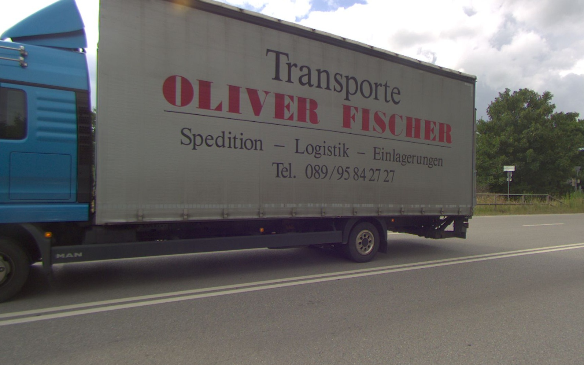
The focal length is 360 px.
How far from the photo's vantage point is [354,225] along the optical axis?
22.5ft

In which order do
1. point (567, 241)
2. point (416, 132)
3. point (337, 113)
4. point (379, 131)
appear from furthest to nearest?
point (567, 241) > point (416, 132) > point (379, 131) > point (337, 113)

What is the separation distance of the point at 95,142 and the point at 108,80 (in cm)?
82

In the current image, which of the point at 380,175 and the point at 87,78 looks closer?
the point at 87,78

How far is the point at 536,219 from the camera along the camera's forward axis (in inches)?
618

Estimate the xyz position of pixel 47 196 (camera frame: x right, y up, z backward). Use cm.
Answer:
(-298, -17, -449)

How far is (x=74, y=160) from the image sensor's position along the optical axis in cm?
462

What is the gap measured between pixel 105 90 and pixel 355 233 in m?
4.49

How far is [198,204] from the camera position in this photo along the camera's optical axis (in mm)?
5205

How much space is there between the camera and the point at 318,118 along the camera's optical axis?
20.3 feet

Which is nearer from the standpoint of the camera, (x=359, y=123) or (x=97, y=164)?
(x=97, y=164)

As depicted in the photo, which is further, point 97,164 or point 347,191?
point 347,191

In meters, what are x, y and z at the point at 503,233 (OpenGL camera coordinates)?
(6.52, -1.51, -10.94)

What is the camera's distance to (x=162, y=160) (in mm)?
5137

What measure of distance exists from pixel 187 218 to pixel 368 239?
3.97 m

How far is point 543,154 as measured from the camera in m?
29.5

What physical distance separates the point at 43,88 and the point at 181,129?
168cm

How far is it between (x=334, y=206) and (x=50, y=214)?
4.12 metres

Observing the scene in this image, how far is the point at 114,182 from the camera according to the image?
189 inches

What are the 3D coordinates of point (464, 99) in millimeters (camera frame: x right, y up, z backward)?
(3947, 1818, -8126)

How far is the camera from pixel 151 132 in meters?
5.07

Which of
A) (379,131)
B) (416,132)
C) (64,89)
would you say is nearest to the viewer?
(64,89)

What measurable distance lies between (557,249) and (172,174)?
873cm
